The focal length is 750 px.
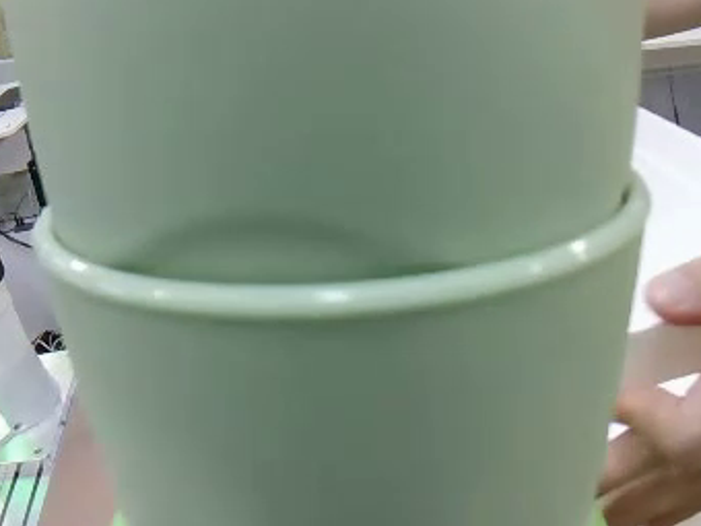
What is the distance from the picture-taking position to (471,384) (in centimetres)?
6.6

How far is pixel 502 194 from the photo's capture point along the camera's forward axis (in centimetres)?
6.3

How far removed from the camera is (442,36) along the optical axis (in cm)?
5.6

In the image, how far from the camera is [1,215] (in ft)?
7.79

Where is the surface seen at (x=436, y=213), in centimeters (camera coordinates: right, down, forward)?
(0.7, -0.4, 6.1)

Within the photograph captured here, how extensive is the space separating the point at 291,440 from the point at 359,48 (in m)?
0.04

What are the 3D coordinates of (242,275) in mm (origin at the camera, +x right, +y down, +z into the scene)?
(-9, 1, 63)

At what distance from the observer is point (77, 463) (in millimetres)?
564

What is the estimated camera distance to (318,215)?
6.1 cm

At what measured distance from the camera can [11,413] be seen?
81.0 centimetres

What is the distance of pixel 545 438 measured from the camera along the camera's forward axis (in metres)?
0.07

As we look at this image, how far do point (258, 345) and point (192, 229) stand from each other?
1.1 cm

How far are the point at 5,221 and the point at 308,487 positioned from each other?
2.60 metres

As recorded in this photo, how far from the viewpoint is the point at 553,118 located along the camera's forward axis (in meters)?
0.06

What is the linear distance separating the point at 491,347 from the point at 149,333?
0.03 metres

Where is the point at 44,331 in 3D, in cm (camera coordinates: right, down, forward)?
(-107.7, 24.3, 245.5)

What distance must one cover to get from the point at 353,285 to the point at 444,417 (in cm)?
1.6

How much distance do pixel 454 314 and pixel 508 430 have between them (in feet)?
0.05
